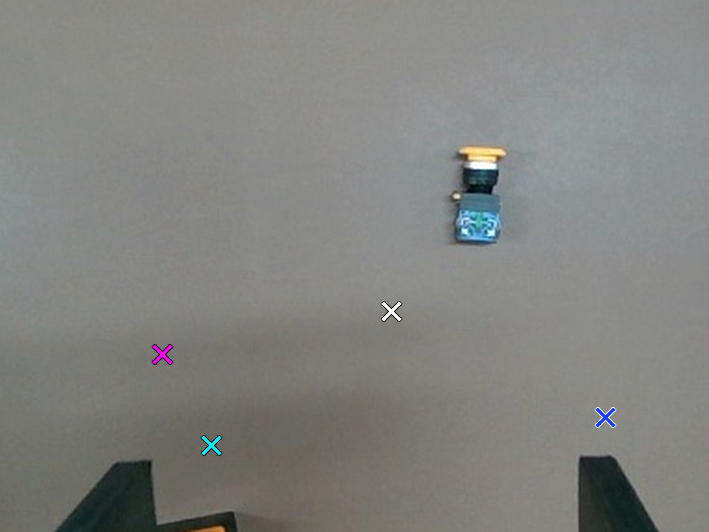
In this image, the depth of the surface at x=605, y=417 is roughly 60.1 centimetres.
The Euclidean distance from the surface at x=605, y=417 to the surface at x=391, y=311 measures 20.1 centimetres.
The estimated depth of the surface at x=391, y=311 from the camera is 61.4 centimetres.
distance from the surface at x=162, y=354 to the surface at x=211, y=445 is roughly 8.8 centimetres
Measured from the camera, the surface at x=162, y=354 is 63.7 centimetres away.
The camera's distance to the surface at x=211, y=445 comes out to 63.7 centimetres.
